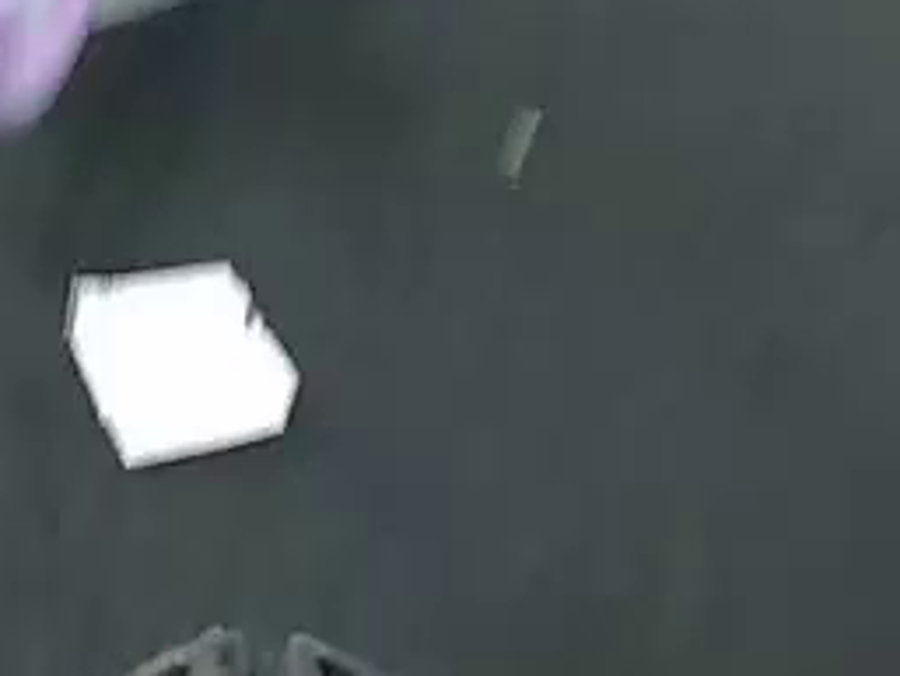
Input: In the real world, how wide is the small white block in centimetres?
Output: 2.7
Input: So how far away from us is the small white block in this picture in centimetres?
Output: 21.5
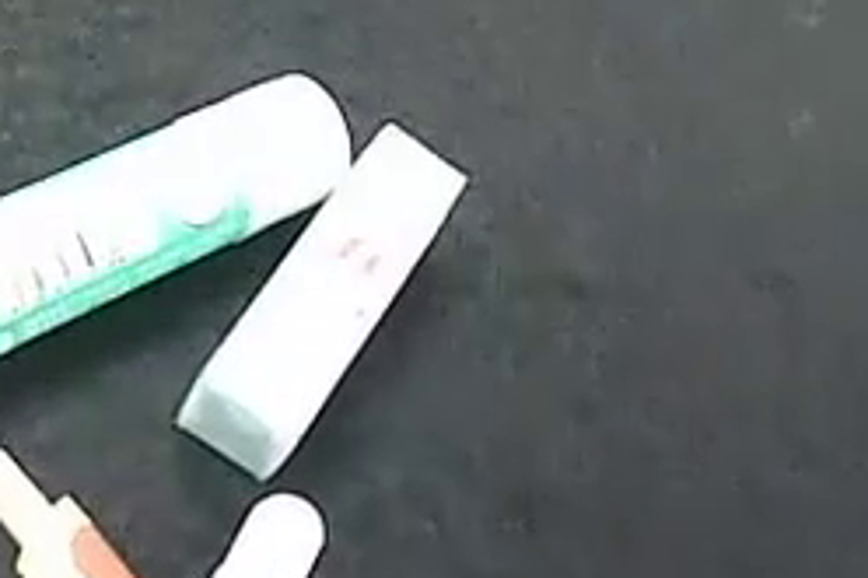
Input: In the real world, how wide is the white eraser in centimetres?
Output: 1.6
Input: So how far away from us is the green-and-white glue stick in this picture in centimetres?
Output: 22.6
